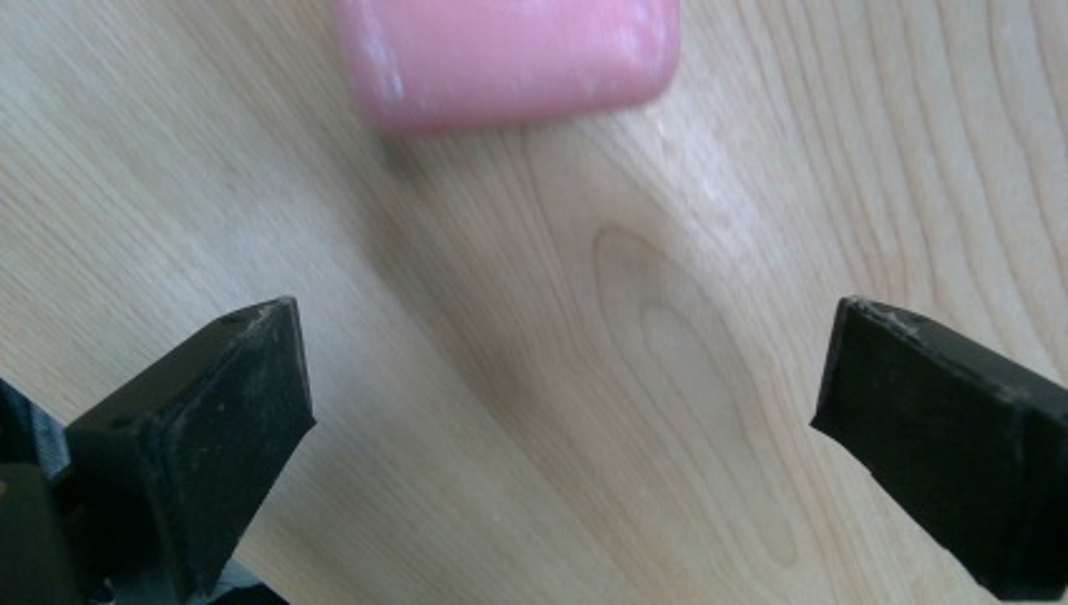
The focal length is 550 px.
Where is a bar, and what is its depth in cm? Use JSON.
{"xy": [505, 59], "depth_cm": 7.3}
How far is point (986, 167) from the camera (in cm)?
11.6
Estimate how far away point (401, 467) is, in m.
0.132
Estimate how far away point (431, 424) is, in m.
0.128
